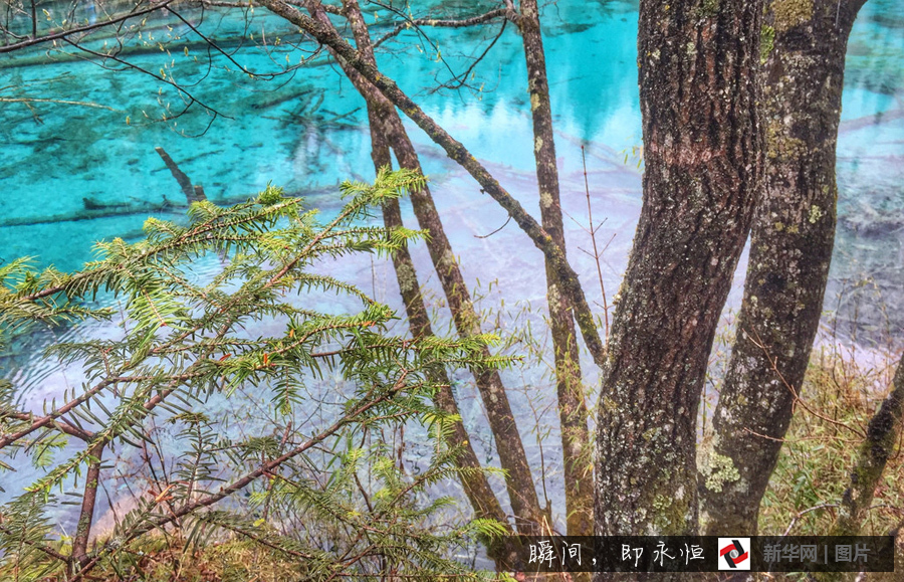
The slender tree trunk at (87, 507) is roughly 0.03 m across.
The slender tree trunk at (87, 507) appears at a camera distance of 1.92 m.
